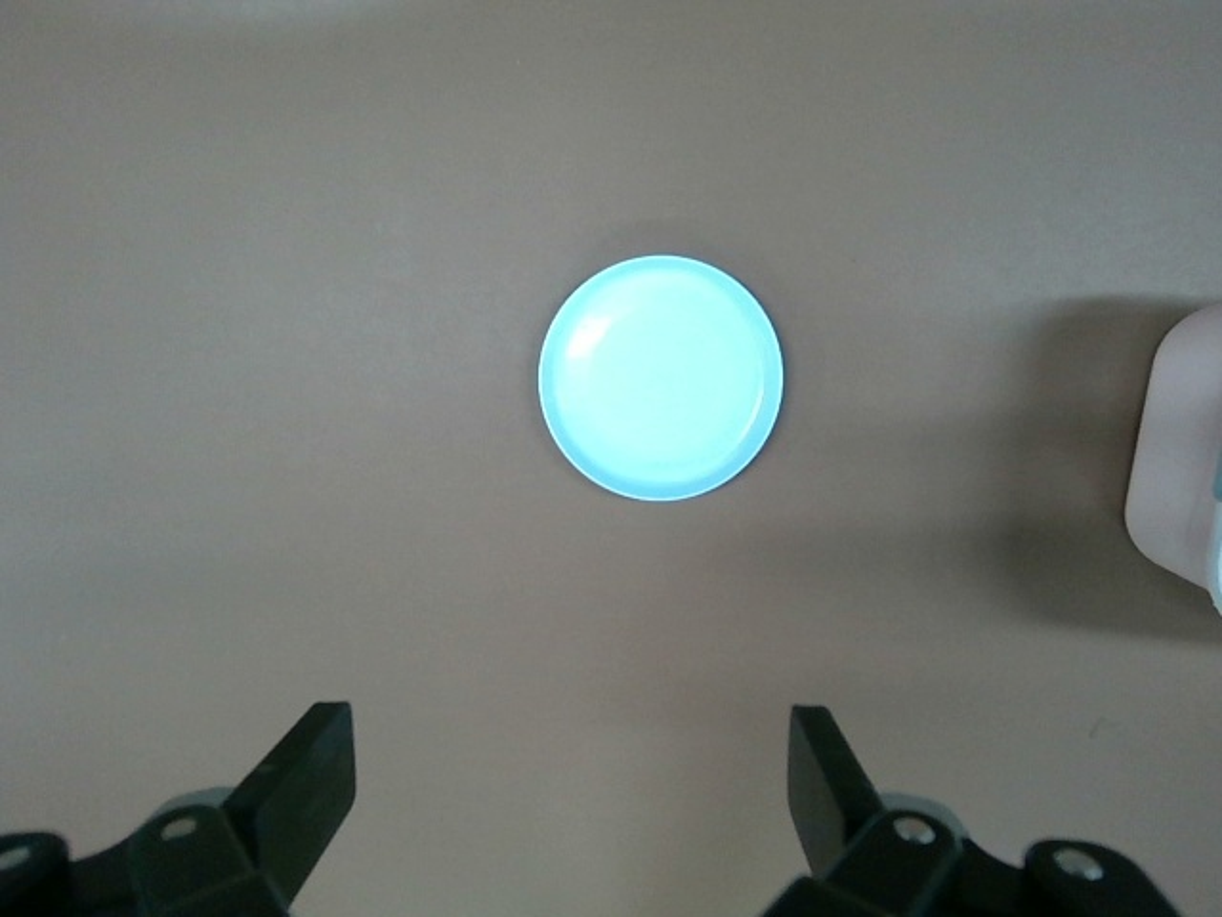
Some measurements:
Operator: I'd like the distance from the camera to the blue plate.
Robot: ~57 cm
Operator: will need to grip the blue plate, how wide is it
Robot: ~18 cm
